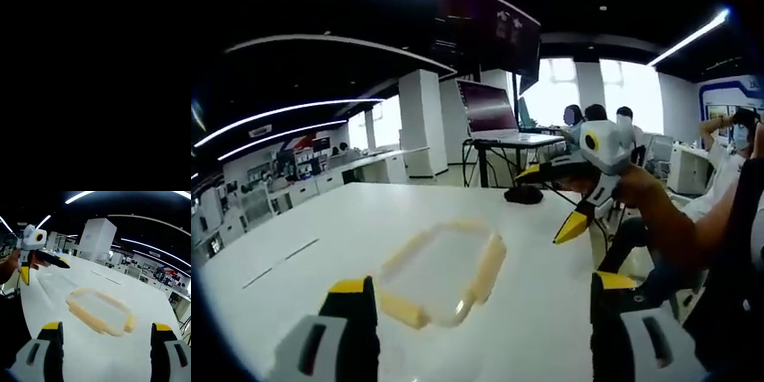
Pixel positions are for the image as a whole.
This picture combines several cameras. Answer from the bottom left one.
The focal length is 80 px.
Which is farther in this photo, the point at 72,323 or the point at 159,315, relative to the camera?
the point at 159,315

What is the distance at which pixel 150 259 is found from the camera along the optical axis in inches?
182.61

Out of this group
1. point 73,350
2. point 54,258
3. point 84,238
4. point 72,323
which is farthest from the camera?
point 84,238

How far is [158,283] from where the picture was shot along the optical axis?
1850mm

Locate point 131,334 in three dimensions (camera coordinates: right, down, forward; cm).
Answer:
(9.1, 13.0, 18.1)

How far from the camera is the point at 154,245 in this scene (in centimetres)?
348.0

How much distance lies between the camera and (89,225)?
3.12m

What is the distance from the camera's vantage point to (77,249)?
3.65 metres

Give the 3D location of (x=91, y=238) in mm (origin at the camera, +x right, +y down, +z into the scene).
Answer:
(-243, -1983, 3112)

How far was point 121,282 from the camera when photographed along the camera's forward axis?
26.57 inches

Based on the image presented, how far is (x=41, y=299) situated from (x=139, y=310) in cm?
37.1

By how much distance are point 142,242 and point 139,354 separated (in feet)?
17.49

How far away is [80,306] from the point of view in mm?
251

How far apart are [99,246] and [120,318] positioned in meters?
3.38

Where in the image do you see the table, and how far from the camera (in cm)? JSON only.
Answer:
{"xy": [141, 298], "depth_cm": 44.1}

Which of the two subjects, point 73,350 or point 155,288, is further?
point 155,288

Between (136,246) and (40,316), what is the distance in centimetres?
608.9

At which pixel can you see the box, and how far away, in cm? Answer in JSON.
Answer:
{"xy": [99, 310], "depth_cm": 25.7}

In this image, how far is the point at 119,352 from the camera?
5.12 inches
